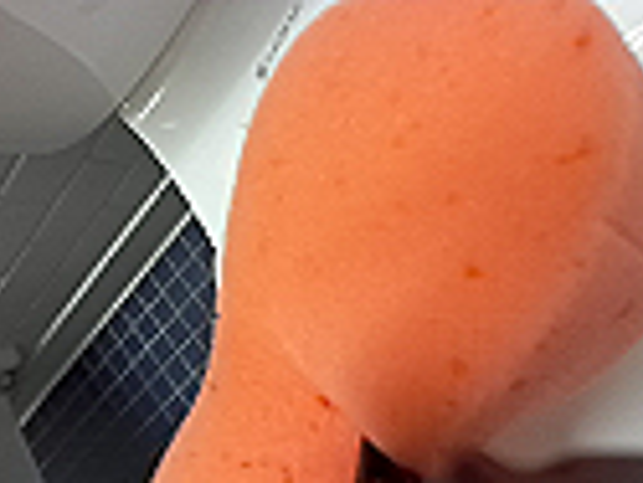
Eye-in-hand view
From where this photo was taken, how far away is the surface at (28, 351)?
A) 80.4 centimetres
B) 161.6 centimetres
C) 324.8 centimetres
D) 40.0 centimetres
A)
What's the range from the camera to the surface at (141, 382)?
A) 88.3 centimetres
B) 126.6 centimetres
A)
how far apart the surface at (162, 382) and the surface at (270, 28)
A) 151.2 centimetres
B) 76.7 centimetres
B)
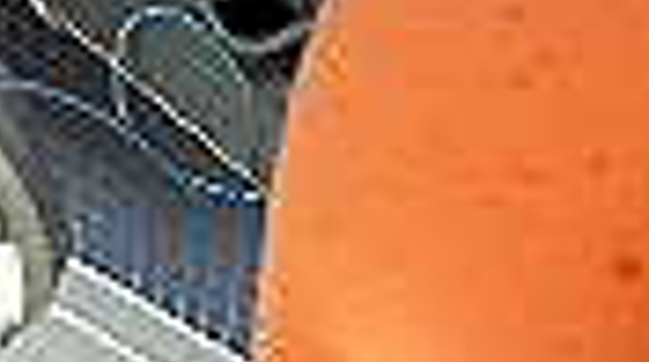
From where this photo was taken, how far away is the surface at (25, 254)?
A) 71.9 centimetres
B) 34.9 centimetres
A)
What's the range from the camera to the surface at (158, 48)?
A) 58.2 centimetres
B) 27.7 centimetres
A)
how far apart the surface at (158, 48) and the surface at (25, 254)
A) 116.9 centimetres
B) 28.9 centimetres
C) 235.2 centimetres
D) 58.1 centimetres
B)
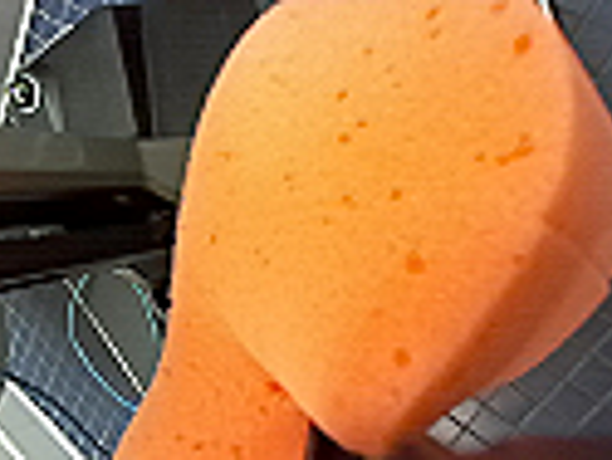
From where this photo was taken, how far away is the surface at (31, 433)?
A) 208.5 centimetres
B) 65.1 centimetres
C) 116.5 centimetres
C)
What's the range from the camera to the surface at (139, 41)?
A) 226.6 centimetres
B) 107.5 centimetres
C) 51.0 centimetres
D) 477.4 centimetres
C)
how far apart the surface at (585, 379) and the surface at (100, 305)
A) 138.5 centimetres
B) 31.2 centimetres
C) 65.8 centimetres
C)
